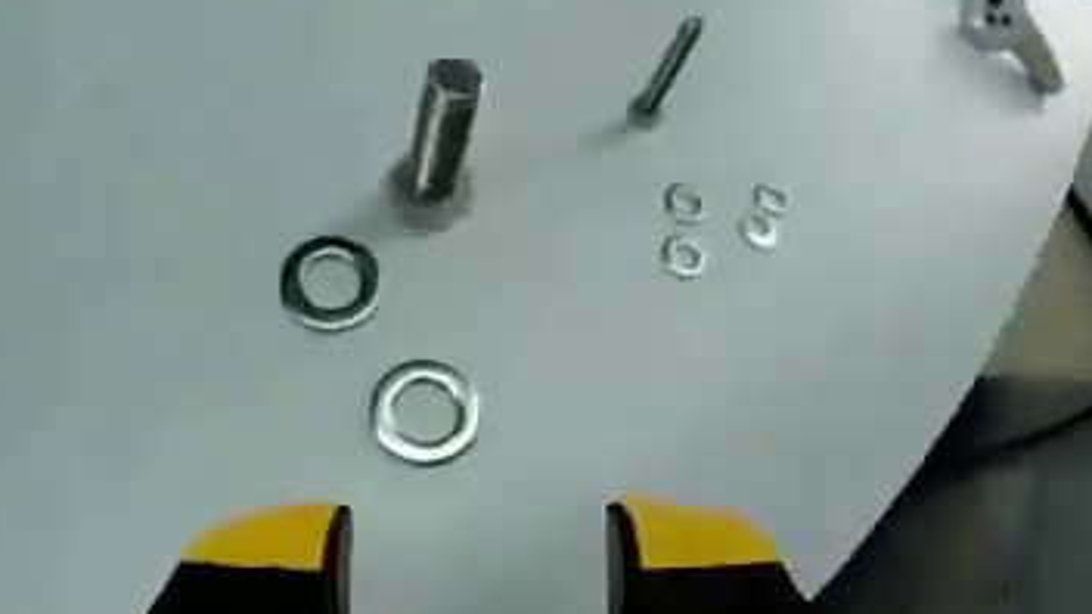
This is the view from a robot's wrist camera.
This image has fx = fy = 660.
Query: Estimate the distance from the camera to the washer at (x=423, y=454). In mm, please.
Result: 205 mm.
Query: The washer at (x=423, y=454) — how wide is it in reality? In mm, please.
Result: 35 mm.
